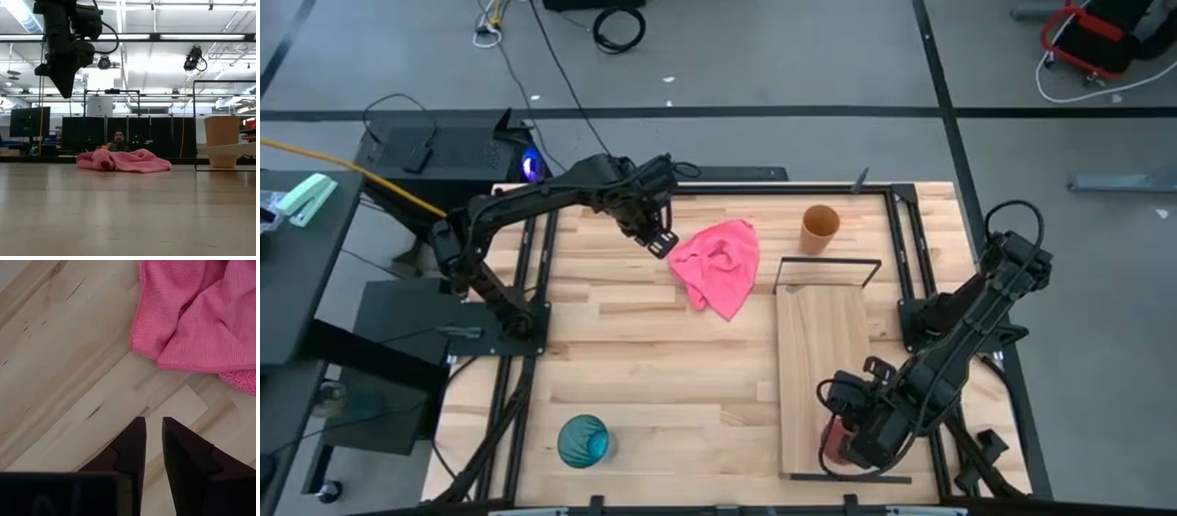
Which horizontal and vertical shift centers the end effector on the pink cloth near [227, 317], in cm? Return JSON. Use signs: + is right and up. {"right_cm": 8.0, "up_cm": 4.5}
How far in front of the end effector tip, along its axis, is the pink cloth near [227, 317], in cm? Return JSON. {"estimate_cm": 14.2}
